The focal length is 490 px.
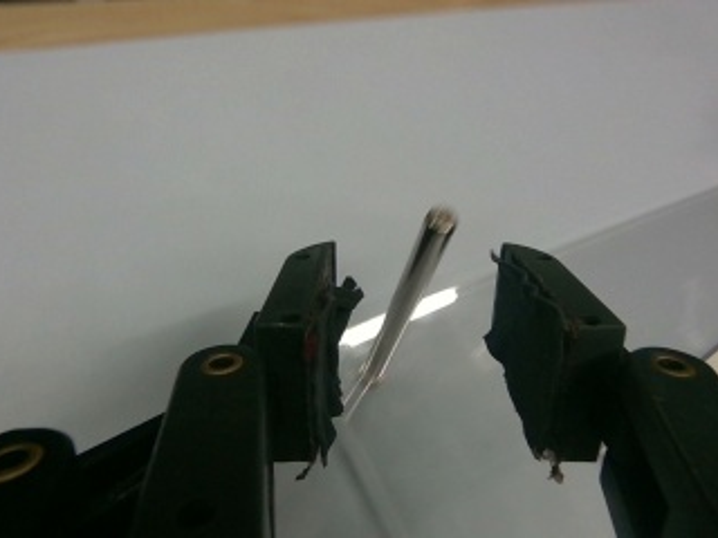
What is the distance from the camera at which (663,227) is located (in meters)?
0.21

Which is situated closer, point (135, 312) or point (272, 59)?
point (135, 312)

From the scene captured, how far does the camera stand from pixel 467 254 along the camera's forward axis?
0.593 ft

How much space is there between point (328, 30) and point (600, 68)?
0.17 meters

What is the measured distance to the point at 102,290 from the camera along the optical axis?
144 millimetres

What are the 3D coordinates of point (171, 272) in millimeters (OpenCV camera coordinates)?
(-58, 1, 152)

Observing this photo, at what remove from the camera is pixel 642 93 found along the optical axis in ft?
0.93

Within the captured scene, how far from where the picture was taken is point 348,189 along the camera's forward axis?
188mm

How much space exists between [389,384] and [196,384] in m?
0.09

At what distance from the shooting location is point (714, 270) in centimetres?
20.5

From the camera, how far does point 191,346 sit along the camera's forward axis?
13.9 centimetres

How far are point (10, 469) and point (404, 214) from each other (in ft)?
0.49

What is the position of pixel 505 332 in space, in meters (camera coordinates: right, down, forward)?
(0.029, 0.013, 0.096)

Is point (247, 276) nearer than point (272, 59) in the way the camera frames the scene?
Yes

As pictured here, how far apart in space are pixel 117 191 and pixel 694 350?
214 millimetres

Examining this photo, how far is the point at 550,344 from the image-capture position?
0.08m

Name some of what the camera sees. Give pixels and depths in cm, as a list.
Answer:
- thin metal pin (404, 303): 10.0 cm

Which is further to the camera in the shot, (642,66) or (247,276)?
(642,66)
